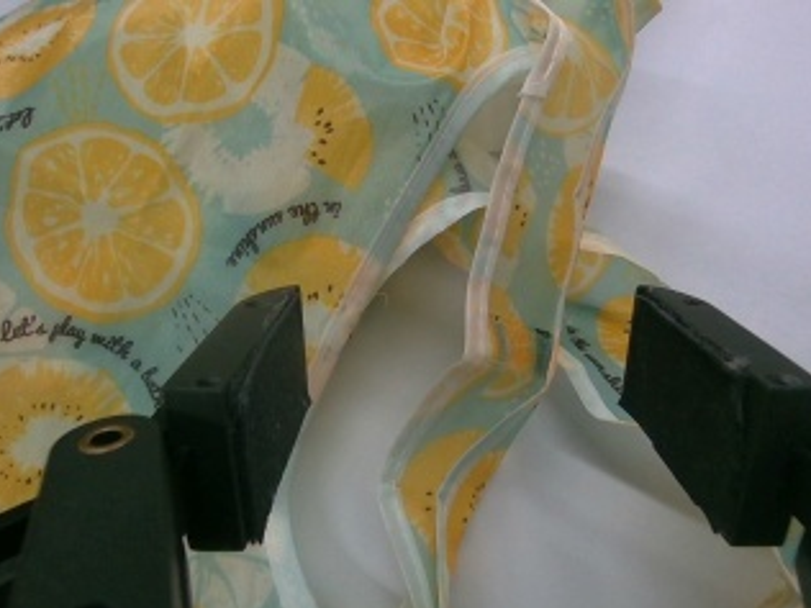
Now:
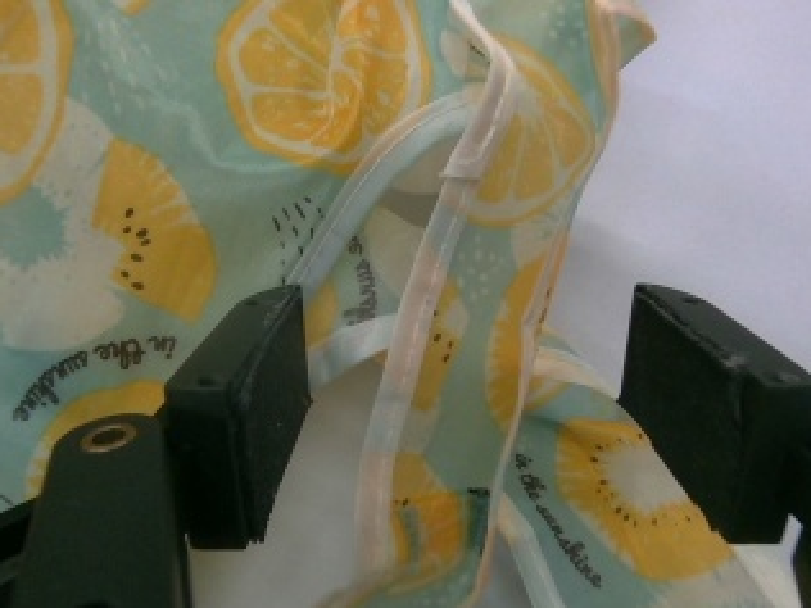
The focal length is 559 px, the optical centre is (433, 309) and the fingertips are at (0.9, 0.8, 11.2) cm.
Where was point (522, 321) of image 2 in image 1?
[570, 208]
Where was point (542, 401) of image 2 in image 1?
[585, 290]
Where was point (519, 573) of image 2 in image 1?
[575, 389]
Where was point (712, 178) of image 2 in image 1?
[709, 134]
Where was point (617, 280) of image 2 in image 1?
[637, 210]
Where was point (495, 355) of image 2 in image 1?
[553, 231]
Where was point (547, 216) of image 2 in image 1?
[588, 134]
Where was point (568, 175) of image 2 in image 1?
[602, 106]
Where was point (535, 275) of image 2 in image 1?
[578, 176]
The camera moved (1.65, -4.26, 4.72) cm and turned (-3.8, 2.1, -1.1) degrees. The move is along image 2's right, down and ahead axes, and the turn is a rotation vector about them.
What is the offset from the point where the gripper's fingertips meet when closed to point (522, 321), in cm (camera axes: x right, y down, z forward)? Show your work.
In image 1: (570, 208)
Lens distortion: small
With the camera's turn undone = (570, 208) rotated by (3.8, -2.1, 1.1) degrees = (553, 173)
Parallax in y = 173 - 321 = -148 px
Pixels from centre = 173 - 309 = -136 px
Depth = (focal length * move down - pixels from centre * move ahead) / parallax = (559 * (-4.26) - (-136) * 4.72) / (-148) = (-2381.34 - (-641.92)) / (-148) = -1739.42 / (-148) = 11.8 cm
Right of the camera = (x - centre x) * depth / focal length = (522 - 433) * 11.8 / 559 = 1.9 cm
Down from the camera = (y - centre y) * depth / focal length = (321 - 309) * 11.8 / 559 = 0.3 cm
From the fingertips = (right, down, depth) - fingertips = (1.9, 0.3, 11.8) - (0.9, 0.8, 11.2) = (1.0, -0.5, 0.6) cm
Would closing now pinch that exact spot? maybe
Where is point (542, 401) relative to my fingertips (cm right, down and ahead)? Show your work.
In image 1: (585, 290)
Lens distortion: small
With the camera's turn undone = (585, 290) rotated by (3.8, -2.1, 1.1) degrees = (564, 256)
Parallax in y = 256 - 401 = -145 px
Pixels from centre = 256 - 309 = -53 px
Depth = (focal length * move down - pixels from centre * move ahead) / parallax = (559 * (-4.26) - (-53) * 4.72) / (-145) = (-2381.34 - (-250.16)) / (-145) = -2131.18 / (-145) = 14.7 cm
Right of the camera = (x - centre x) * depth / focal length = (542 - 433) * 14.7 / 559 = 2.9 cm
Down from the camera = (y - centre y) * depth / focal length = (401 - 309) * 14.7 / 559 = 2.4 cm
From the fingertips = (right, down, depth) - fingertips = (2.9, 2.4, 14.7) - (0.9, 0.8, 11.2) = (2.0, 1.6, 3.5) cm
Would closing now pinch that exact spot? no
